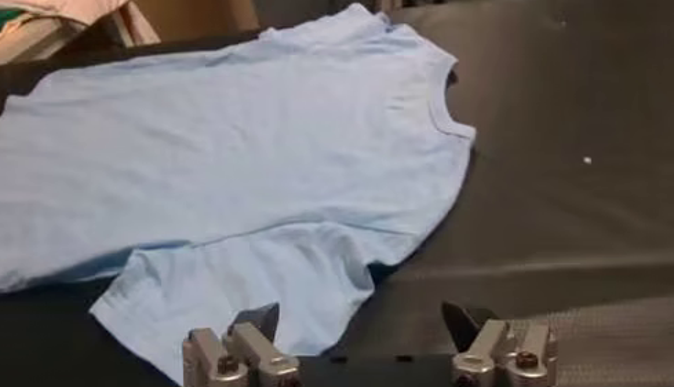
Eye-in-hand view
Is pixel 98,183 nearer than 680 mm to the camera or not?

yes

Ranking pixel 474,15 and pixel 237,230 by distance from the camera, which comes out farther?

pixel 474,15

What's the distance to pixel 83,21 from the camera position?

approximately 1019 mm

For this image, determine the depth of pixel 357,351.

approximately 256 mm

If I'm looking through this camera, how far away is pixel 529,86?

approximately 447 mm

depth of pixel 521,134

approximately 388 mm

